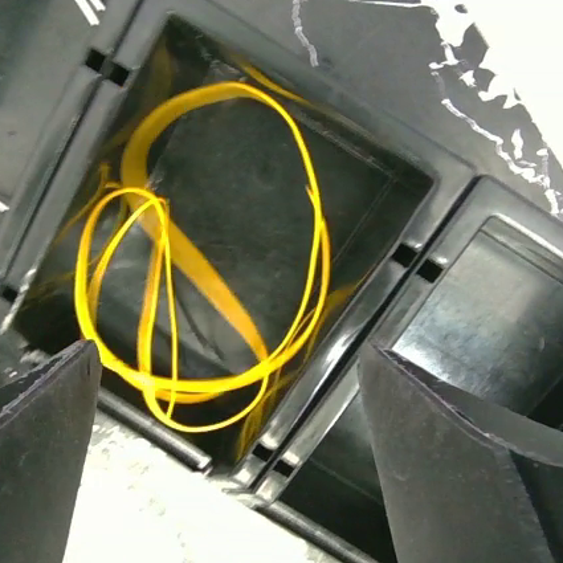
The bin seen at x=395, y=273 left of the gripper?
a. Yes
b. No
b. No
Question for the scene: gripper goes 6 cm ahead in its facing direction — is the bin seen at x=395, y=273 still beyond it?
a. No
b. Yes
a. No
